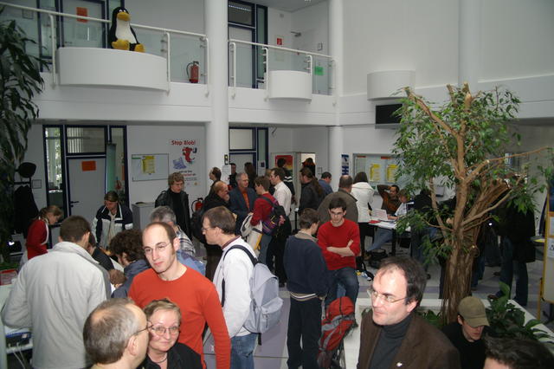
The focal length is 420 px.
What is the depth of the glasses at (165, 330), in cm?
185.6
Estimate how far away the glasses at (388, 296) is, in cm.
153.0
